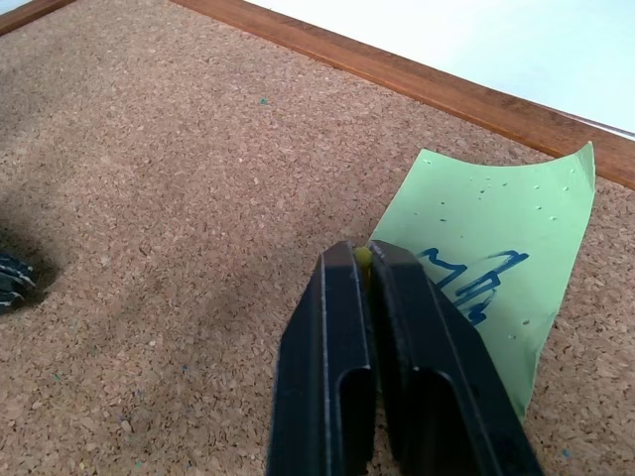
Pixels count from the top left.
Which one is closer to the lens, the point at x=260, y=24 or the point at x=144, y=229, in this image? Reply in plain English.
Answer:
the point at x=144, y=229
What distance is the point at x=140, y=292 from the camera at? Answer in centimeters. Round it. Reply in plain English.
Answer:
Approximately 11cm.
The point at x=63, y=214 and the point at x=260, y=24: distance? Answer in centimeters. Round it. Reply in plain English.
Answer:
Best guess: 12cm.
Determine whether the point at x=48, y=206 or the point at x=151, y=117 is closer to the camera. Reply in plain English.
Answer:
Looks like the point at x=48, y=206.
How far do you reckon the point at x=48, y=206 is from the point at x=151, y=117? Answer in centimeters. Round it. Reply in plain English.
Answer:
Straight line: 5cm.
Give the 3D distance separating the point at x=140, y=292 and the point at x=39, y=264. Answer in centimeters. Round it. Reply in plain English.
Answer:
approx 4cm
depth of the point at x=39, y=264
Answer in centimeters. Round it. Reply in plain English.
Answer:
Roughly 12cm from the viewpoint.
